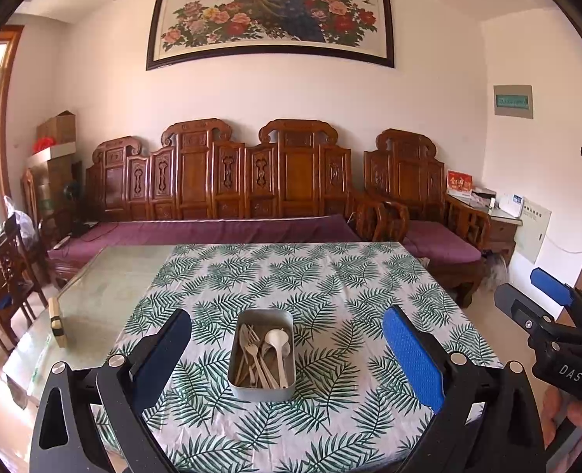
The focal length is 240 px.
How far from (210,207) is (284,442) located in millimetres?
1448

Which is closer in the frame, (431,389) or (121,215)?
(431,389)

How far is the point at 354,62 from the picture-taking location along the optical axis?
130.7 cm

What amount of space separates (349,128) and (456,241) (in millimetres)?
1029

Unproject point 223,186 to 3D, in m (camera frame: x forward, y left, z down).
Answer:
(1.509, 0.444, -0.330)

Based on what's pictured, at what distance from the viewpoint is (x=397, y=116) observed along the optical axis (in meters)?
1.46

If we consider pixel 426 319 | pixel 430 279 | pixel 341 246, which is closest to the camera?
pixel 426 319

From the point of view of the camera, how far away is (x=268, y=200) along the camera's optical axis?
5.066 feet

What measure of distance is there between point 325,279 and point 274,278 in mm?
160

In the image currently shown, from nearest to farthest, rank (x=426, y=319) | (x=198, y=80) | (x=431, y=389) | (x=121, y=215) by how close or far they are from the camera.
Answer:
(x=431, y=389), (x=426, y=319), (x=198, y=80), (x=121, y=215)

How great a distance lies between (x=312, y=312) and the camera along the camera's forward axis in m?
0.60

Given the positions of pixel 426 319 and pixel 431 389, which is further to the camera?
pixel 426 319

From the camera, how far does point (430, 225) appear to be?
1472 millimetres

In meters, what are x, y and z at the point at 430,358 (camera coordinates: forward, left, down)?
(0.070, -0.053, 0.045)

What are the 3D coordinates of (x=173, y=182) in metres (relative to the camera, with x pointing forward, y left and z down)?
(1.483, 0.806, -0.376)

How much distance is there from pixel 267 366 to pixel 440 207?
1.74m

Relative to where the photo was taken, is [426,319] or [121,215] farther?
[121,215]

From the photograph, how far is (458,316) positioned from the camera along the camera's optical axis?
547mm

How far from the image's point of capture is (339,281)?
727 millimetres

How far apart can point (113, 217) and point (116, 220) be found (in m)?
0.04

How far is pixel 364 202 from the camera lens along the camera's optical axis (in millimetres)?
1219

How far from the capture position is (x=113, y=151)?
1.38m

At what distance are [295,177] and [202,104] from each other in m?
0.83
